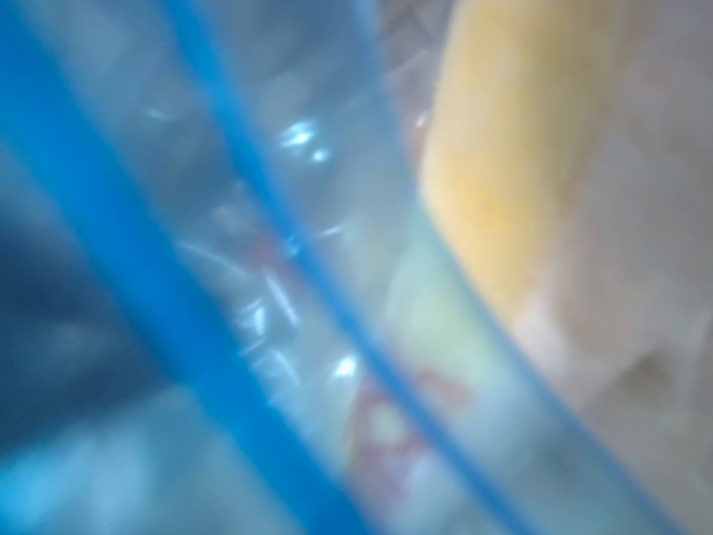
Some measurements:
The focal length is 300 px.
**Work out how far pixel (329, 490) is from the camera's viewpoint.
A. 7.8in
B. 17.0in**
A

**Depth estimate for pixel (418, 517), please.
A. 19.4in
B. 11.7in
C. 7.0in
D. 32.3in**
C

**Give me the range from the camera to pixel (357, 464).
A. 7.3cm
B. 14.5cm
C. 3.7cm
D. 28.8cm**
A

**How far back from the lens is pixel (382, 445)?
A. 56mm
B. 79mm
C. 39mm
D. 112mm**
B

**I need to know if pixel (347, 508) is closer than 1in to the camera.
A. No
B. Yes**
A

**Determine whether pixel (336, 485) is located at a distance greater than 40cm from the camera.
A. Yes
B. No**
B

